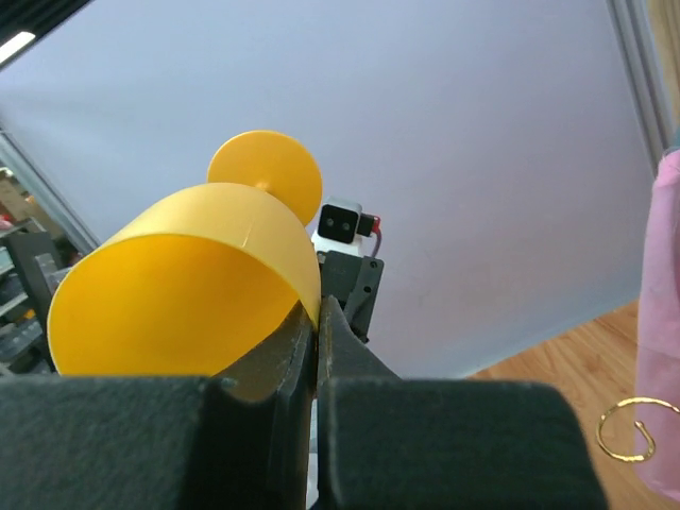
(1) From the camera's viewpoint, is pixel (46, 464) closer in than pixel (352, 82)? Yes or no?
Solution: Yes.
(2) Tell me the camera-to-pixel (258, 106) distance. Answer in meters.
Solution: 0.723 meters.
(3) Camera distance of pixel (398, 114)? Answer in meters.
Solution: 0.729 meters.
